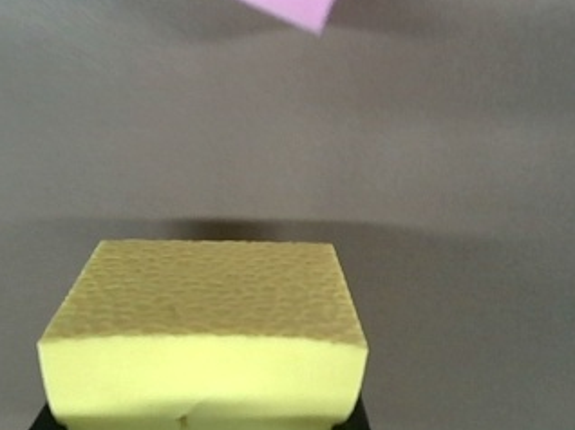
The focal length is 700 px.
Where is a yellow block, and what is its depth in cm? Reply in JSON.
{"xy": [203, 364], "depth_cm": 12.8}
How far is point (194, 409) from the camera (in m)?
0.13
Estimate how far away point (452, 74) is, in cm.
20.1
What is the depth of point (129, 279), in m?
0.16
